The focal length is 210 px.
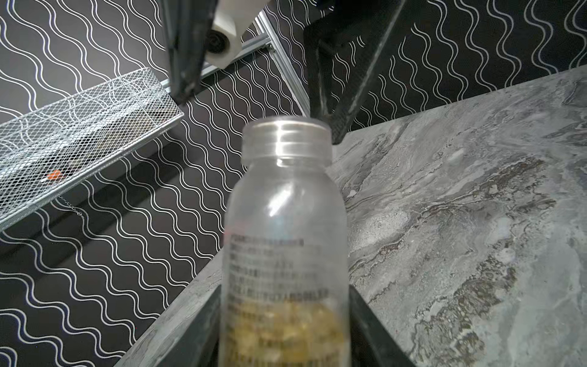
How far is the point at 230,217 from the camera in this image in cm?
7.6

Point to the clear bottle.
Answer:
(286, 222)

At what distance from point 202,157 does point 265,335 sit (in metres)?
0.590

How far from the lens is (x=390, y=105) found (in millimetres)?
616

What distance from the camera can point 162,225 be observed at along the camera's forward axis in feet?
1.708

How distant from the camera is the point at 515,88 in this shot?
14.92 inches

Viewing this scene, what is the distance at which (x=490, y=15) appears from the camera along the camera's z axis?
15.34 inches

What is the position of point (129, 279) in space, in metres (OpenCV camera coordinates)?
(-0.366, 0.233, 0.472)

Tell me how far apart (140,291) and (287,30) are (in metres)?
0.821

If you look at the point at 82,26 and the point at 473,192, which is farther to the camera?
the point at 82,26

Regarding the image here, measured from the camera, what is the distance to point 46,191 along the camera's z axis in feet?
1.069

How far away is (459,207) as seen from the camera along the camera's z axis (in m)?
0.262

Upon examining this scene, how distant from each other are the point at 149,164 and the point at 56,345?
370 mm

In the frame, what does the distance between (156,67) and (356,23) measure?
2.010 ft

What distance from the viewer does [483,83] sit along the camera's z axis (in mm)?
458

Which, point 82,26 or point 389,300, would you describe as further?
point 82,26

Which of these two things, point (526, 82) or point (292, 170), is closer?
point (292, 170)

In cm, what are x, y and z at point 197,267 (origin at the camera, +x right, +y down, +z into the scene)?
(-24.5, 23.9, 55.3)
